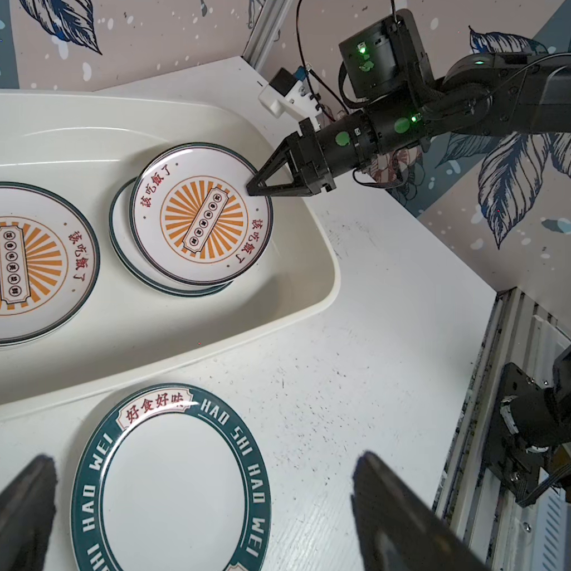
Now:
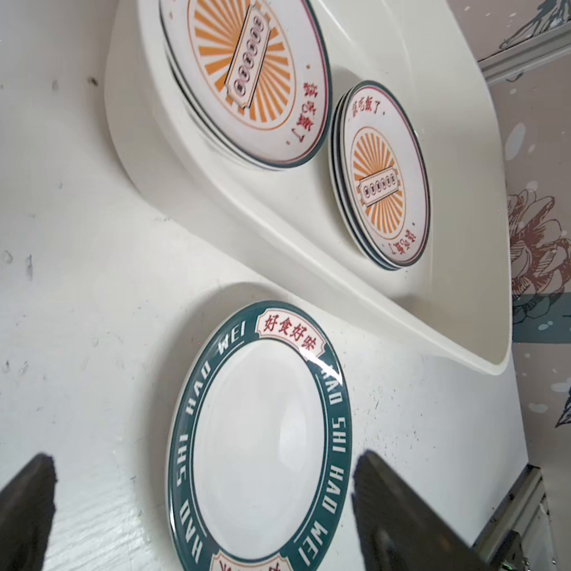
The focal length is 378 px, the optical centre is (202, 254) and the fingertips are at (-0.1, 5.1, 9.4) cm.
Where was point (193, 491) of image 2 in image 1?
out of view
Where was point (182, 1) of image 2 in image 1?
out of view
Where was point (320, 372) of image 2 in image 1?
[200, 409]
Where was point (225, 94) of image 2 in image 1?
[6, 306]
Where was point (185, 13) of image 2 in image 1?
out of view
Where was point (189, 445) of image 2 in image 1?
[103, 549]
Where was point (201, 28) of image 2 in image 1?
out of view
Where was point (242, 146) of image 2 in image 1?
[33, 330]
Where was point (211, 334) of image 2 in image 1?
[77, 464]
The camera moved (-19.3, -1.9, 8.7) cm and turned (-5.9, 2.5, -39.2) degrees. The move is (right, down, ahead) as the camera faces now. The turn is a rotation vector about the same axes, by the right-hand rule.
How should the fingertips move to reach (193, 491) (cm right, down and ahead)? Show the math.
Match in image 1: out of view, so can't triangulate
Estimated depth ≈ 22.1 cm
Right of the camera ≈ -0.6 cm
Down from the camera ≈ 13.0 cm
From the fingertips = (right, down, depth) - fingertips = (-0.6, 13.0, 22.1) - (-0.1, 5.1, 9.4) = (-0.5, 7.9, 12.7) cm
Between the fingers? no
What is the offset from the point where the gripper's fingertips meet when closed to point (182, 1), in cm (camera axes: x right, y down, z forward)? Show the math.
Match in image 1: out of view, so can't triangulate
Estimated depth ≈ 24.6 cm
Right of the camera ≈ -1.3 cm
Down from the camera ≈ -15.4 cm
From the fingertips = (right, down, depth) - fingertips = (-1.3, -15.4, 24.6) - (-0.1, 5.1, 9.4) = (-1.2, -20.5, 15.2) cm
Between the fingers? no
